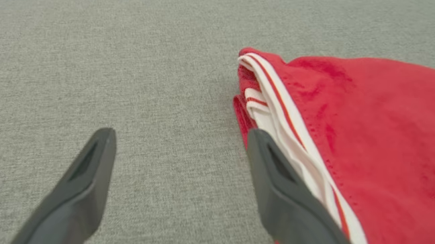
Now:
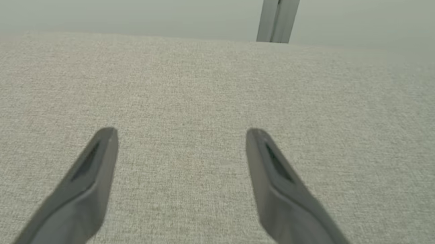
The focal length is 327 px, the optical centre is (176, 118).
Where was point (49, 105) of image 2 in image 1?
out of view
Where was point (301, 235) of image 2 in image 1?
on the gripper
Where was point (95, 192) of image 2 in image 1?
on the gripper
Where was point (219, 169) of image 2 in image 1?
hidden
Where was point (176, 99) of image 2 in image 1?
[57, 67]
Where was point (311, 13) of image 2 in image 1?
out of view
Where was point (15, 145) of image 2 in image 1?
out of view
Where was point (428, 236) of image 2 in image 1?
hidden
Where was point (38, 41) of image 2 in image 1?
out of view
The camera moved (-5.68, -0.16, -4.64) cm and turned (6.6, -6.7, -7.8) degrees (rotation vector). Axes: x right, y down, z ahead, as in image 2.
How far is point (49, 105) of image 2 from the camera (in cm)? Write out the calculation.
Same point in image 1: out of view, so can't triangulate
Depth ~ 29.1 cm
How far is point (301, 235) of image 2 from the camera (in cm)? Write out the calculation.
Same point in image 1: it moves with the camera, so can't triangulate
Depth ~ 7.2 cm
